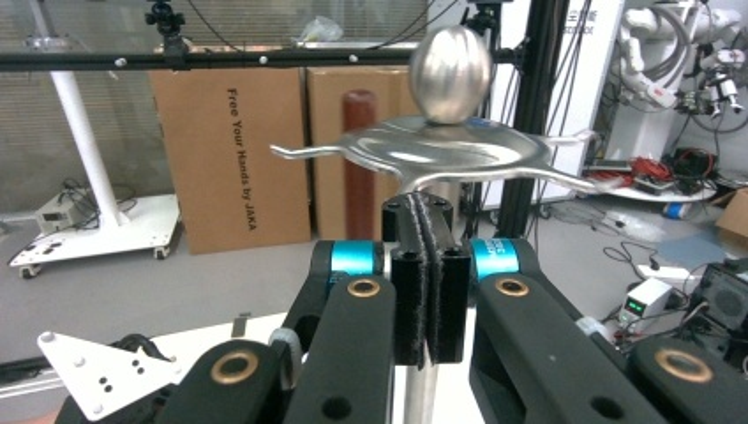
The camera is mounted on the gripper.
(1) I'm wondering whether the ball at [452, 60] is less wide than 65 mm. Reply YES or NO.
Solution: YES
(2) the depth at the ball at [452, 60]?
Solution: approximately 137 mm
